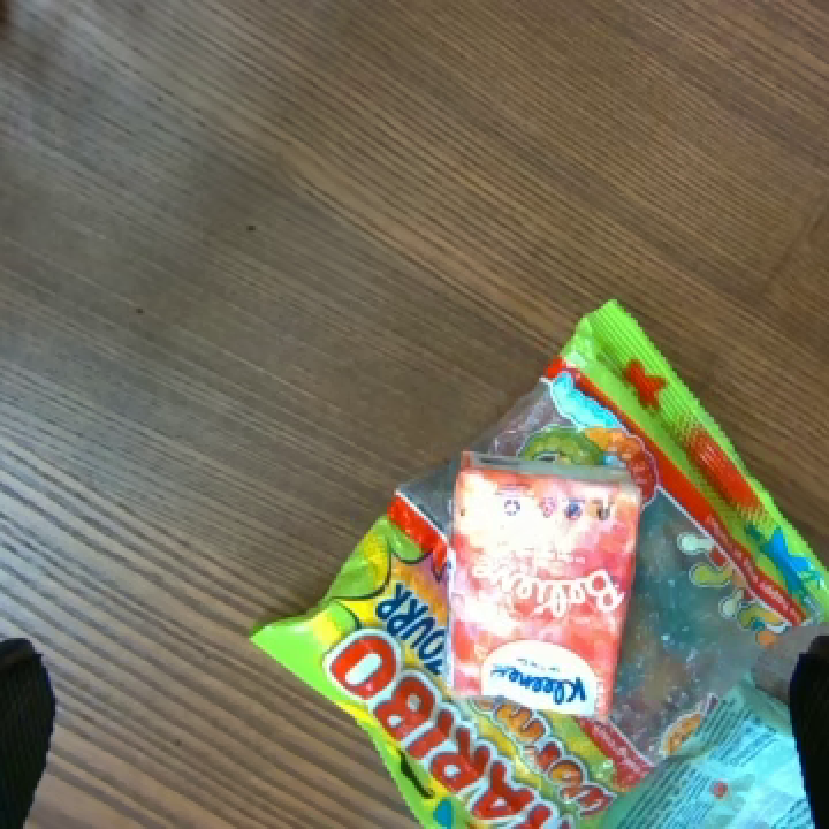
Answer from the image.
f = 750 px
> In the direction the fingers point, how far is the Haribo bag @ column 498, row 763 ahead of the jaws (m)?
0.102 metres
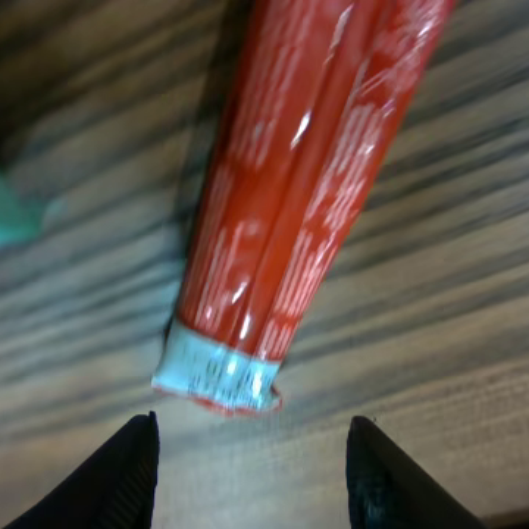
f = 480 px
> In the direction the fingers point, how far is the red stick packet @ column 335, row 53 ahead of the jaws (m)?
0.016 metres
